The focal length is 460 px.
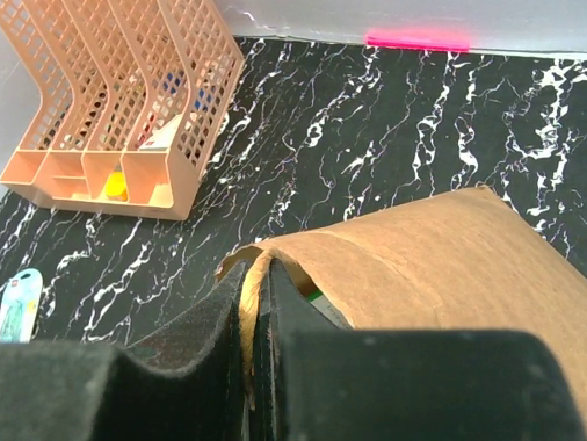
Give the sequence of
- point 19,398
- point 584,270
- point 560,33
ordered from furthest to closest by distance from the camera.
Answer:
point 560,33, point 584,270, point 19,398

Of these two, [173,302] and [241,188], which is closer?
[173,302]

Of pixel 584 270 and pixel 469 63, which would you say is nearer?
pixel 584 270

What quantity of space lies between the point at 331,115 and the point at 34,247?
1.768ft

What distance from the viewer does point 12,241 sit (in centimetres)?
77.9

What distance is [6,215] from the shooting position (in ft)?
2.684

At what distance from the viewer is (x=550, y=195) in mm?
517

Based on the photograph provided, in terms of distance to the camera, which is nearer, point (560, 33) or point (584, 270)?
point (584, 270)

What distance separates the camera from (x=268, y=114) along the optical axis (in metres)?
0.717

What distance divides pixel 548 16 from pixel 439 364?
0.686 meters

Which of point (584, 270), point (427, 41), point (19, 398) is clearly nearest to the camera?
point (19, 398)

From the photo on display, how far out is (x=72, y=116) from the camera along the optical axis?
29.83 inches

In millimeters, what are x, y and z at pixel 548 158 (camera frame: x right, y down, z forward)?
(298, -73, 537)

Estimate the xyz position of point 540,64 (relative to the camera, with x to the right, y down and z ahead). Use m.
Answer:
(0.323, -0.204, 0.598)

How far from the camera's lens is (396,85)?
661mm

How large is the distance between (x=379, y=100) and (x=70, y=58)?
0.509 meters

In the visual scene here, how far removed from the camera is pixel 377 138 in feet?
2.062

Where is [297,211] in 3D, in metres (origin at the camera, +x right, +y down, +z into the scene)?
(0.005, -0.012, 0.617)

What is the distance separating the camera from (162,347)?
0.078m

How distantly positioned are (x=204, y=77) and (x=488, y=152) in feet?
1.377

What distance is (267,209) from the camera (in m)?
0.633

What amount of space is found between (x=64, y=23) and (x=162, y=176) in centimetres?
30.5

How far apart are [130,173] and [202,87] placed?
16.9 cm
